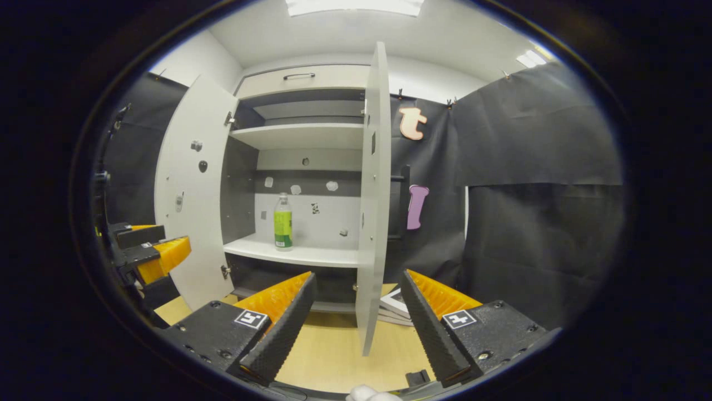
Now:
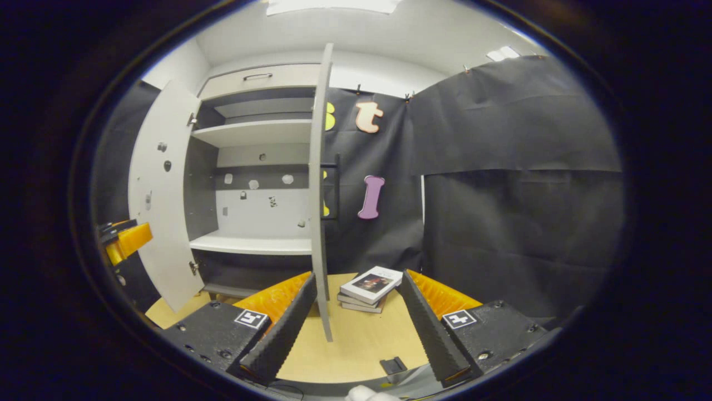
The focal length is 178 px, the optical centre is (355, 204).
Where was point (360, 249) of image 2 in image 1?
[399, 260]
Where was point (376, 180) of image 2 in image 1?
[420, 190]
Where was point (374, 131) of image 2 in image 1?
[419, 138]
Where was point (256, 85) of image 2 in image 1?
[298, 85]
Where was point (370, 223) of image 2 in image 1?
[411, 233]
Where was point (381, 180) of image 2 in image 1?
[426, 190]
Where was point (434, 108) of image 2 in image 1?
[479, 116]
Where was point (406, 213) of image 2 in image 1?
[449, 224]
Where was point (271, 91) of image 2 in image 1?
[315, 92]
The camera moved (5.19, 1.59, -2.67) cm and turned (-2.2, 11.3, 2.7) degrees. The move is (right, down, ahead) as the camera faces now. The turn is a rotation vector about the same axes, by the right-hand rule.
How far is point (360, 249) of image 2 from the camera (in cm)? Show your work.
Same point in image 1: (399, 260)
Lens distortion: too large to triangulate
Depth ≈ 109.8 cm
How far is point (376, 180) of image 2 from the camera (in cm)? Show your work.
Same point in image 1: (420, 190)
Lens distortion: small
With the camera's turn undone = (420, 190) rotated by (2.2, -11.3, -2.7) degrees = (382, 182)
Disparity in x = 382 - 376 = 6 px, too small to triangulate
Depth ≈ 108.3 cm
